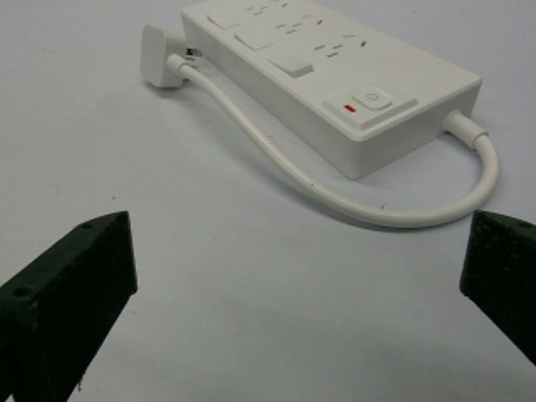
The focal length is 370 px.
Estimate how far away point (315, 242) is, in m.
0.156
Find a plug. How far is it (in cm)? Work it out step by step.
Pixel: (161, 42)
Edge pixels: (156, 86), (174, 34)
Span in pixels = √((174 − 156)² + (86 − 34)²) = 55 px
Physical span ≈ 3.6 cm
Distance = focal length × physical span / span in pixels = 370 × 3.6 / 55 = 24.2 cm
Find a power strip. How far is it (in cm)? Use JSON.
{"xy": [362, 92], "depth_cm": 18.3}
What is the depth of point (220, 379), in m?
0.121
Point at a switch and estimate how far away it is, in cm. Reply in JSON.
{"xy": [295, 66], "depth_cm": 20.6}
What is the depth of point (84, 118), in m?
0.238
